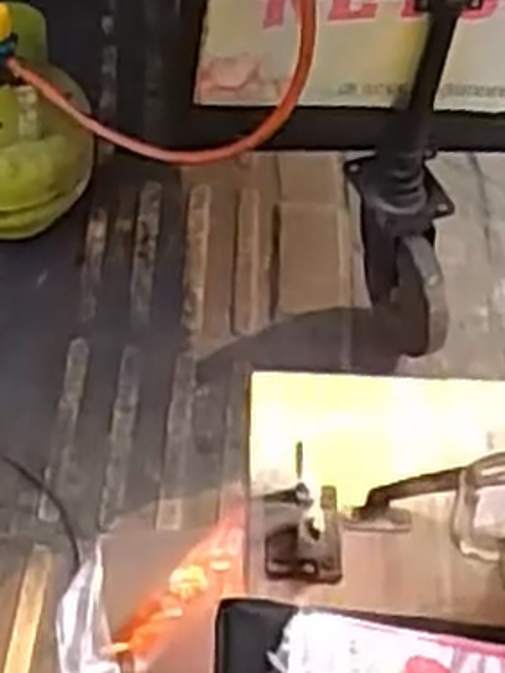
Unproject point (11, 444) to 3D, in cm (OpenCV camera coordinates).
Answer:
(-29.3, 13.0, 151.5)

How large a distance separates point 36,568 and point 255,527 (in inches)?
34.24

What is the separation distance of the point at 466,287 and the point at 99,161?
0.54 metres

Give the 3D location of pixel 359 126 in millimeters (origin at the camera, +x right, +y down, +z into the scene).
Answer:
(129, -253, 1471)

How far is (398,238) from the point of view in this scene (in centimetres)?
151.9

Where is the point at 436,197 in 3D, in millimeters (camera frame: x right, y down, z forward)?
(224, -170, 1507)

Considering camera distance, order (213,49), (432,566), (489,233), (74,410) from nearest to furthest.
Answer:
(432,566)
(213,49)
(74,410)
(489,233)

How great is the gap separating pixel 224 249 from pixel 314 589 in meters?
1.14

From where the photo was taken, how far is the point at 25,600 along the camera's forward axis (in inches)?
56.90

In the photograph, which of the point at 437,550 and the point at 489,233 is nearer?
the point at 437,550

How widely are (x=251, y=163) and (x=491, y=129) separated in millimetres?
367

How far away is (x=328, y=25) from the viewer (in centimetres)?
133.8

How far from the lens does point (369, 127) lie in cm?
147.1

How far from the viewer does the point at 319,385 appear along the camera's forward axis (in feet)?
2.29

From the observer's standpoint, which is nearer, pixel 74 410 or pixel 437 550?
pixel 437 550

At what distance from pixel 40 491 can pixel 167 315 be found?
1.012 ft

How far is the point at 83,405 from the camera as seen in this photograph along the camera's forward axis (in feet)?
5.30

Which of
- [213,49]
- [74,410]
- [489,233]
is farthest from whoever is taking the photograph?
[489,233]

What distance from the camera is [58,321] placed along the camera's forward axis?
5.472 ft

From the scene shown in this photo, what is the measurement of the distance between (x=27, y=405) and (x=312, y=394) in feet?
2.97

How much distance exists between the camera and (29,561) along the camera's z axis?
4.794 feet

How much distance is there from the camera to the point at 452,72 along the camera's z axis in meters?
1.40
